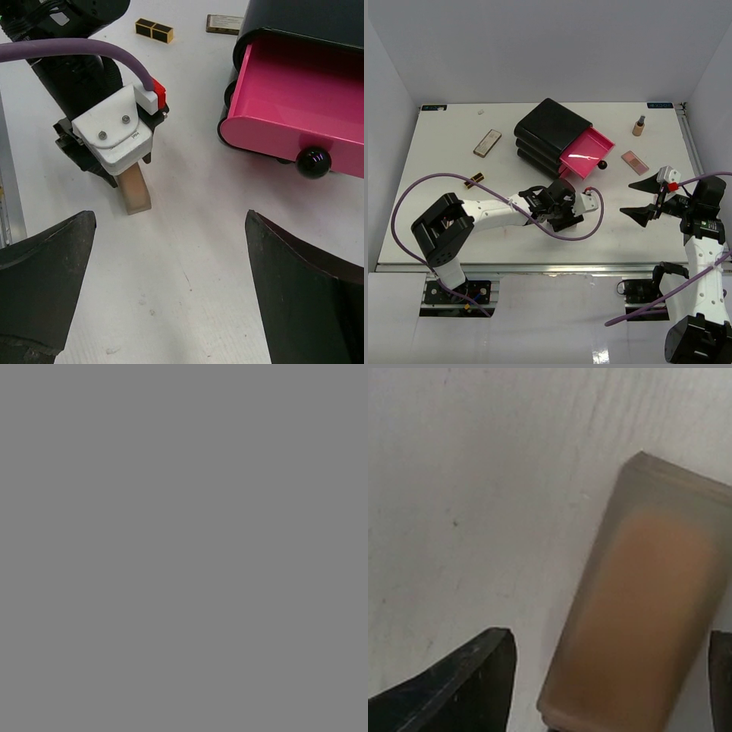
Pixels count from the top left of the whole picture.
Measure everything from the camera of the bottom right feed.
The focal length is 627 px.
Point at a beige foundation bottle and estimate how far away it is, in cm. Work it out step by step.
Position in the image: (643, 610)
Endpoints: (564, 624), (687, 674)
Size in pixels = √((687 − 564)² + (674 − 624)²) = 133 px
Actual size ≈ 3.1 cm
Depth = focal length × actual size / size in pixels = 627 × 3.1 / 133 = 14.6 cm
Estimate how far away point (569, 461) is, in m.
0.168
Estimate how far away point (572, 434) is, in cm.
16.6
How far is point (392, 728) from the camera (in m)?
0.087
